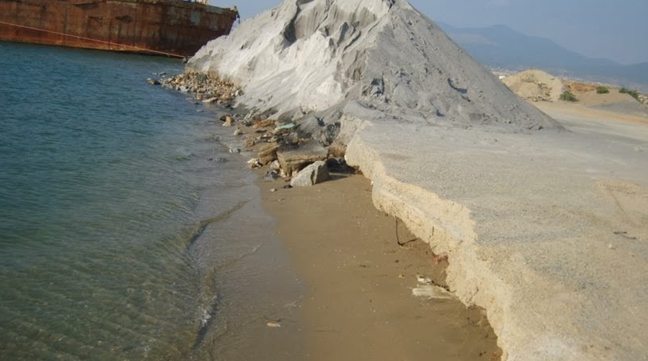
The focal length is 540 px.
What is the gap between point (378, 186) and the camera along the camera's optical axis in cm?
639

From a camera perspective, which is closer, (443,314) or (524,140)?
(443,314)

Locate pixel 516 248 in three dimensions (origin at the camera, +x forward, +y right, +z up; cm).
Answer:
(431, 153, -54)

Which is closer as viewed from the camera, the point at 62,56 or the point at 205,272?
the point at 205,272

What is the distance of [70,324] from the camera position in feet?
14.0

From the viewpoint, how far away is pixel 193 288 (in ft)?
16.4

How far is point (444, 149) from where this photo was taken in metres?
7.96

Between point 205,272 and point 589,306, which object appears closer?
point 589,306

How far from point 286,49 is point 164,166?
891cm

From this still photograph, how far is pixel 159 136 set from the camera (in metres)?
11.5

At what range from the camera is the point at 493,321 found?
153 inches

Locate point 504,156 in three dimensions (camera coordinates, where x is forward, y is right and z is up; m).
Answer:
(7.99, 2.65, 0.35)

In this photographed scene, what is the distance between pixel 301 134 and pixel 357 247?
17.6 feet

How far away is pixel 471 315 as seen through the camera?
4320mm

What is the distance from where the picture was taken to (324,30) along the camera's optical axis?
610 inches

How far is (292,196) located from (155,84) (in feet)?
48.2

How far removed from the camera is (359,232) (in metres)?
6.26

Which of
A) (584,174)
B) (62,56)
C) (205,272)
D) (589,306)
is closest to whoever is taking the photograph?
(589,306)

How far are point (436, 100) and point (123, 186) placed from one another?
660 cm

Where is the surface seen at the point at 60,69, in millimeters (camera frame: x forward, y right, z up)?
(21154, -10247, 4329)

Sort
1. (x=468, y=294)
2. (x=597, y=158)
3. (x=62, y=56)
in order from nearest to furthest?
(x=468, y=294) < (x=597, y=158) < (x=62, y=56)

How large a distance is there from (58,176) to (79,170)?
0.45 m

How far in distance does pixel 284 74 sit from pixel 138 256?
36.5 feet
